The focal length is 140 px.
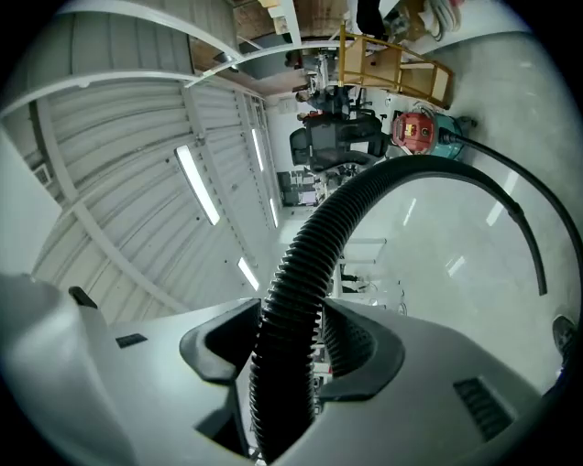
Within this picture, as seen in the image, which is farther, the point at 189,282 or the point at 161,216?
the point at 189,282

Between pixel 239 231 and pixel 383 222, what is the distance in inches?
116.53

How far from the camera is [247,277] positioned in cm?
304.0

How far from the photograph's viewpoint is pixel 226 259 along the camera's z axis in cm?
292.6

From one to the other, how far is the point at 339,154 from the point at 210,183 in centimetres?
237.8

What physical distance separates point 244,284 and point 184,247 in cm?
211.7

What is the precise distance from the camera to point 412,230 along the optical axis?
3.673 feet

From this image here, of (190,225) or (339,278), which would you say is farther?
(190,225)

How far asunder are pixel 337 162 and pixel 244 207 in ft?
9.941

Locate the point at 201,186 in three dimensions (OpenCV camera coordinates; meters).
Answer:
(-1.278, -0.662, 1.702)

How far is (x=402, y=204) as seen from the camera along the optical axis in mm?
1284

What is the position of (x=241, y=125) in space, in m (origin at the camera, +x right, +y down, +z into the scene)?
(-1.442, -3.116, 3.290)

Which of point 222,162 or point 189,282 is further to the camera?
point 222,162

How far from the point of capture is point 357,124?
3.099ft

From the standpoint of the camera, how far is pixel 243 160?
3575mm

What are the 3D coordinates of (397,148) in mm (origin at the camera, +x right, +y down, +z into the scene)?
(771, -610, 771)

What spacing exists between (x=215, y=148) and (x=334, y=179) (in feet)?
8.427

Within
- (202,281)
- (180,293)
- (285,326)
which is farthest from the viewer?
(202,281)

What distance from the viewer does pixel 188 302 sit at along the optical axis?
179.6cm

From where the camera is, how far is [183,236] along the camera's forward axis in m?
1.834

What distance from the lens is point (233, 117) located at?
9.299ft

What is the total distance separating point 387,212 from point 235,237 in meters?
3.173

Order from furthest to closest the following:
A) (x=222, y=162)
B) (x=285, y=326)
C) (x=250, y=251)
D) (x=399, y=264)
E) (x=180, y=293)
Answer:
(x=250, y=251) → (x=222, y=162) → (x=180, y=293) → (x=399, y=264) → (x=285, y=326)
